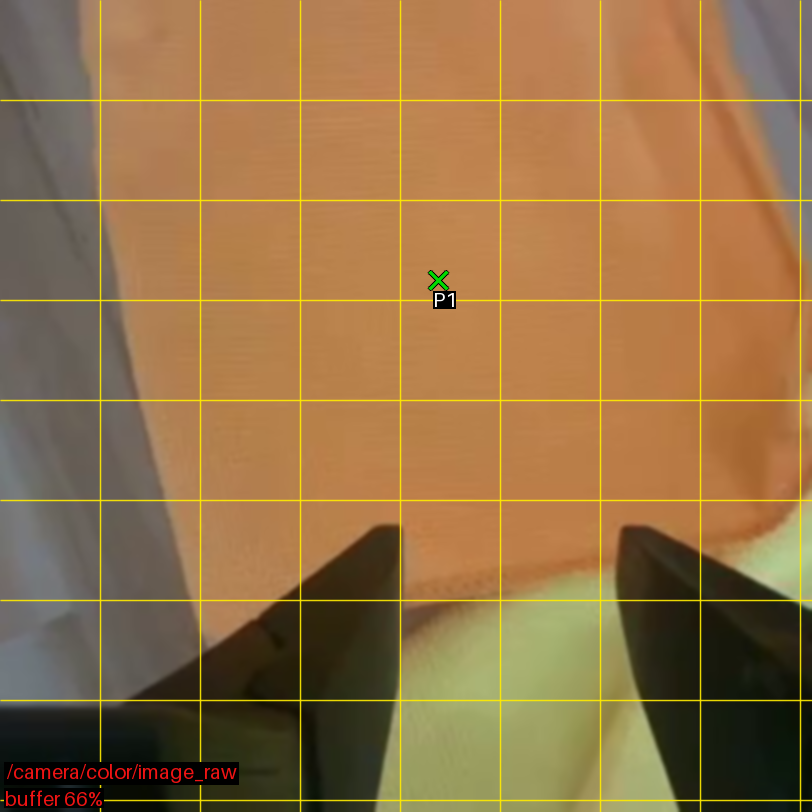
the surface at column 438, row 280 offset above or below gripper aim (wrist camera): up by 0.019 metres
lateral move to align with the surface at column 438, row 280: left by 0.012 metres
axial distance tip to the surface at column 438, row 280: 0.118 metres
